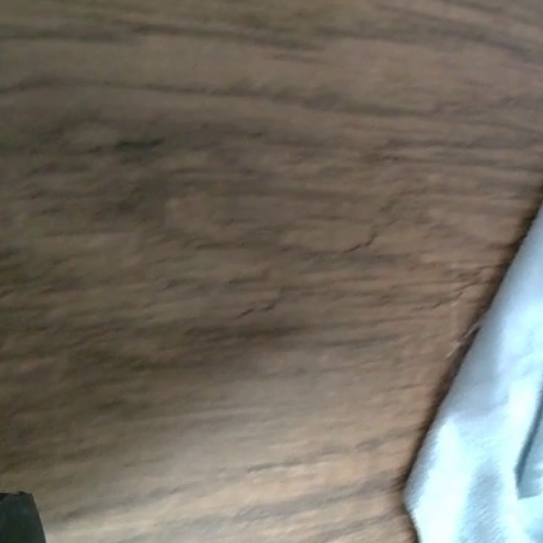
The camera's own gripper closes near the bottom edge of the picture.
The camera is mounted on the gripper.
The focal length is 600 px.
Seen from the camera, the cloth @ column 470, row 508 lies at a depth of 6 inches.
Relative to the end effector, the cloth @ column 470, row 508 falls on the right.
